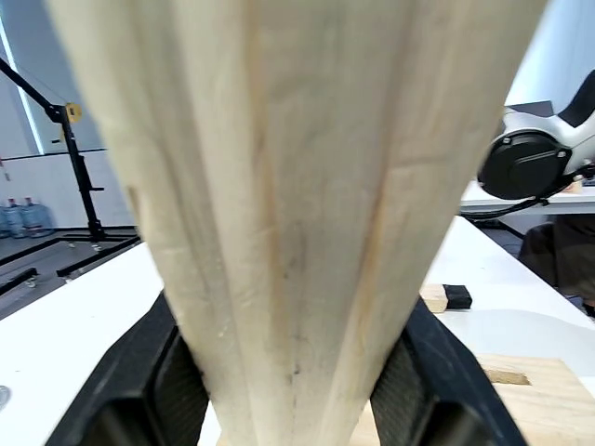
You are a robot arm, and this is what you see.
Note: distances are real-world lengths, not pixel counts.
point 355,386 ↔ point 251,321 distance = 3 centimeters
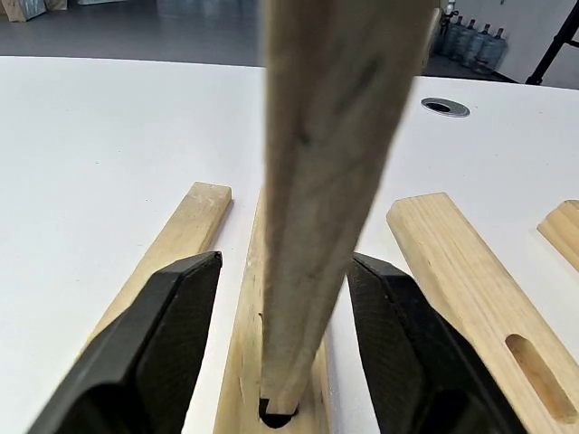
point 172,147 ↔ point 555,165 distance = 36 centimeters
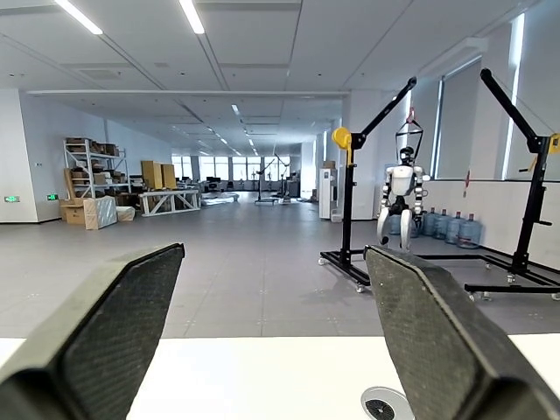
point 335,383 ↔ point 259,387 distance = 9 centimeters
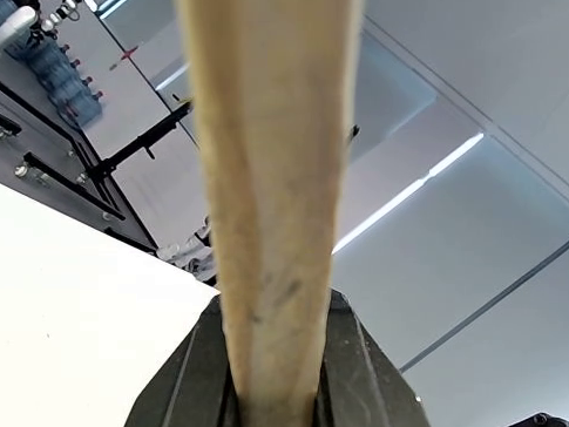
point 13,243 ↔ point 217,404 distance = 43 centimeters
